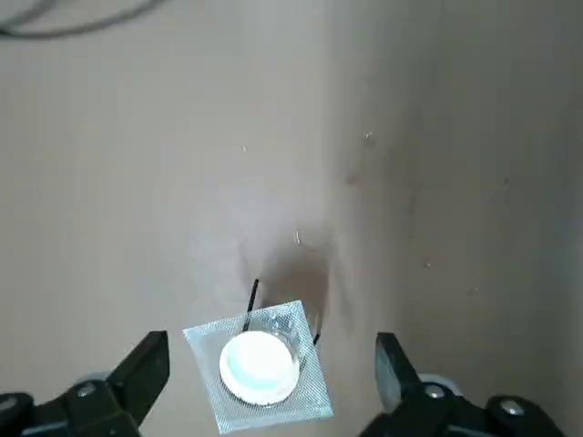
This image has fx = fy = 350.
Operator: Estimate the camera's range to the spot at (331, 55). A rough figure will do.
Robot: The spot at (331, 55) lies at roughly 0.44 meters from the camera.
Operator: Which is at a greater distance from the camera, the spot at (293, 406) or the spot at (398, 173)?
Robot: Of the spot at (293, 406) and the spot at (398, 173), the camera is farther from the spot at (398, 173).
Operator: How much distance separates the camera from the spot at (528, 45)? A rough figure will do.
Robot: The spot at (528, 45) appears at a camera distance of 0.42 meters.
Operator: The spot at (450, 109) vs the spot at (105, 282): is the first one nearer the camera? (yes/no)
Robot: Yes.
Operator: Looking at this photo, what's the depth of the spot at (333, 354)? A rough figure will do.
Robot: In camera coordinates, the spot at (333, 354) has a depth of 0.50 meters.
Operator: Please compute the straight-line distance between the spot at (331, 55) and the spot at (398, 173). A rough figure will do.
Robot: The spot at (331, 55) and the spot at (398, 173) sit about 0.17 meters from each other.
